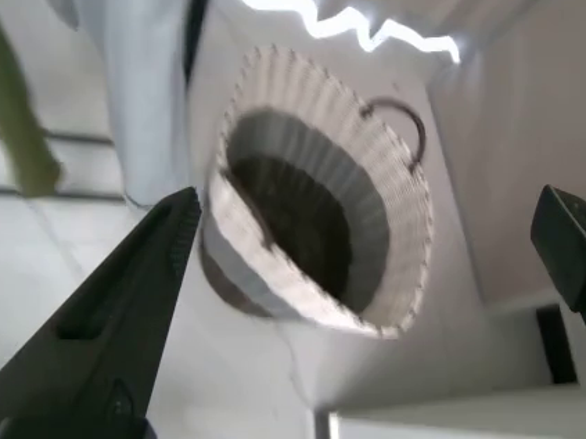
(1) If I'm looking through this camera, how far away is the spot at pixel (324, 423) in m? Digits only.
Solution: 1.071
(2) If I'm looking through this camera, how far away is the spot at pixel (549, 15) in m? Digits only.
Solution: 1.185
(3) If I'm looking through this camera, how far away is the spot at pixel (208, 64) in m? Digits only.
Solution: 1.268
